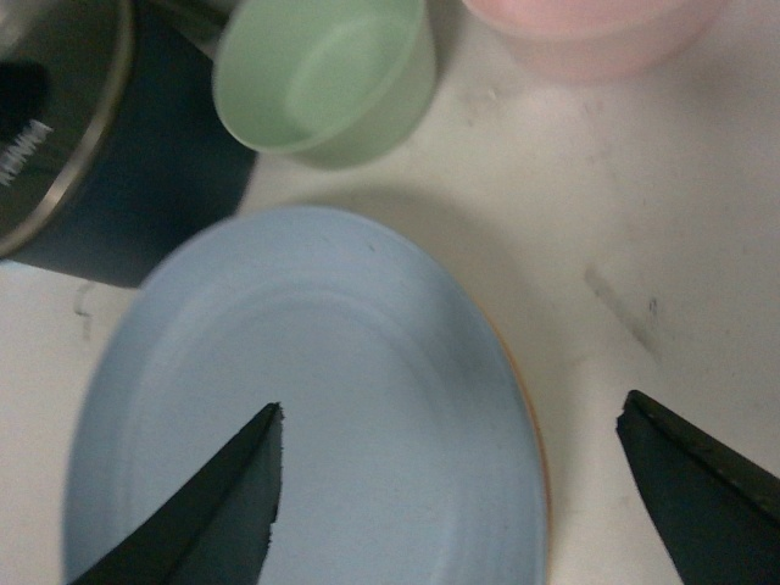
[request] What's the left-right separation from the fingertips to the pink bowl located at [567, 39]?
[1] left: 56 mm
[2] right: 56 mm
[reply] [2]
[request] Forward distance along the gripper's axis, fingertips to the light blue plate located at [307, 310]?
[1] 126 mm
[2] 592 mm
[3] 353 mm
[4] 211 mm
[reply] [1]
[request] How much does the wrist need to advance for the fingertips to be even with the pink bowl located at [567, 39]?
[1] 122 mm
[2] 56 mm
[reply] [1]
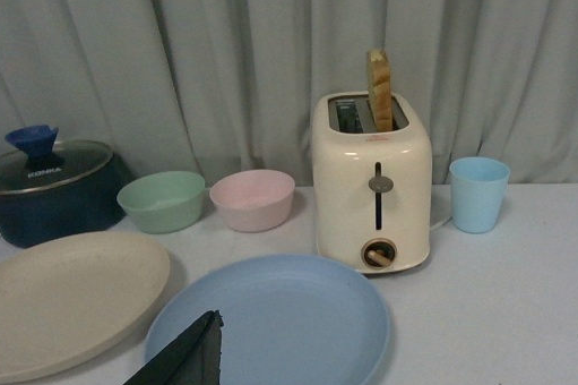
[request] What's the left-right separation from the fingertips to the blue plate located at [305, 332]?
[1] left: 53 mm
[2] right: 53 mm
[reply] [1]
[request] Forward distance along the gripper's axis, fingertips to the blue plate located at [305, 332]?
[1] 49 mm
[2] 146 mm
[3] 85 mm
[4] 252 mm
[reply] [4]
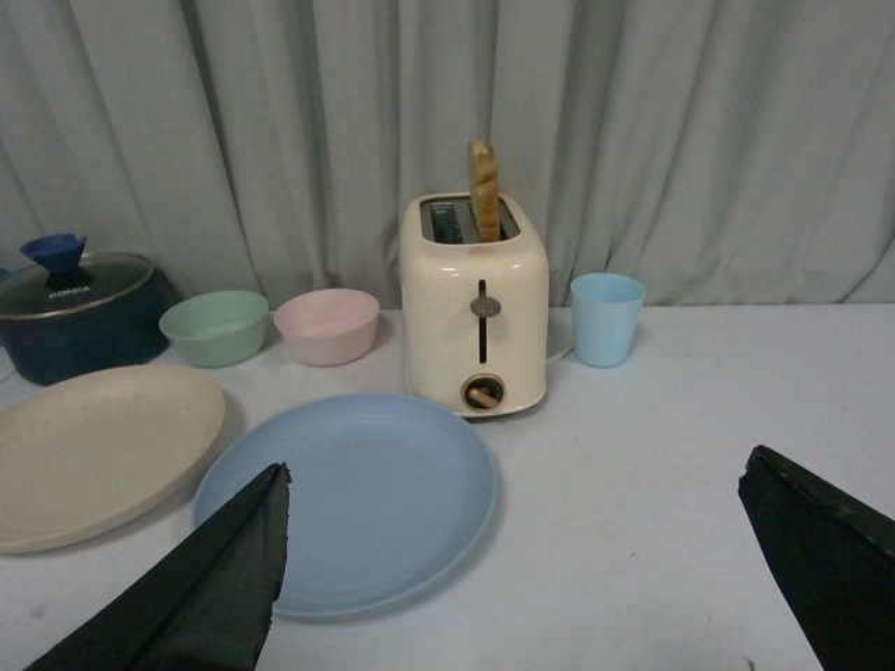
[request] What's the left-right separation from the fingertips to the blue plate located at [393, 489]?
[1] right: 53 mm
[2] left: 53 mm
[reply] [2]
[request] Forward distance along the gripper's axis, fingertips to the blue plate located at [393, 489]?
[1] 55 mm
[2] 251 mm
[3] 26 mm
[4] 117 mm
[reply] [2]
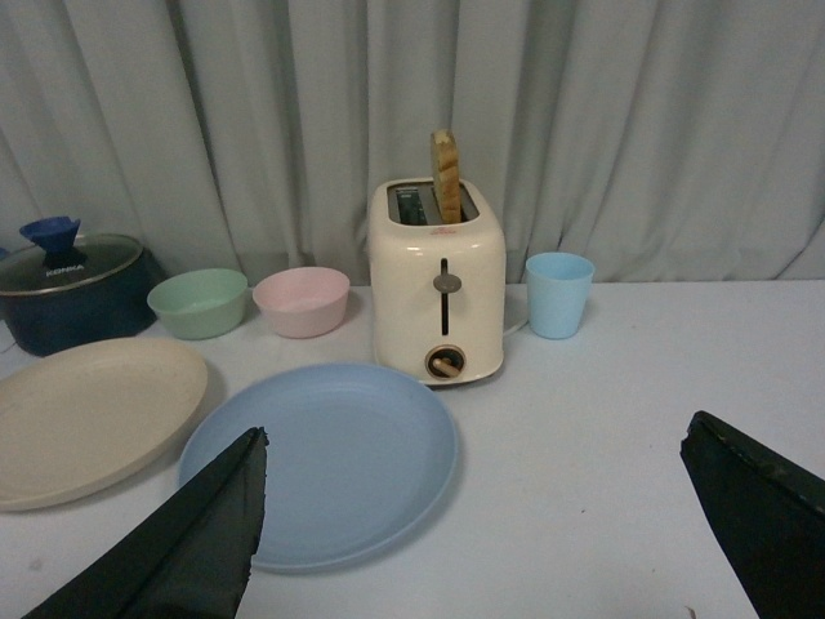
[request] What's the left-right separation from the fingertips to the blue plate located at [362, 451]?
[1] right: 53 mm
[2] left: 53 mm
[reply] [2]
[request] Forward distance along the gripper's axis, fingertips to the blue plate located at [362, 451]?
[1] 117 mm
[2] 252 mm
[3] 542 mm
[reply] [2]
